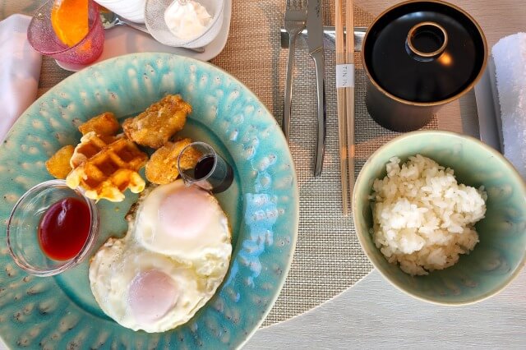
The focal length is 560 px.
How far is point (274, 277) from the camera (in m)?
0.431
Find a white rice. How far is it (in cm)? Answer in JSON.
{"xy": [424, 215], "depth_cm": 40.9}
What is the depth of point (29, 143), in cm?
47.3
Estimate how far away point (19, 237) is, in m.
0.463
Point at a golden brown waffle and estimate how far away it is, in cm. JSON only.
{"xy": [107, 167], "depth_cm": 46.3}
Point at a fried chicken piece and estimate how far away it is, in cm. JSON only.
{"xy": [158, 122], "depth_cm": 46.0}
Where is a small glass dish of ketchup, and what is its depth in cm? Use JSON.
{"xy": [52, 228], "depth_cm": 48.2}
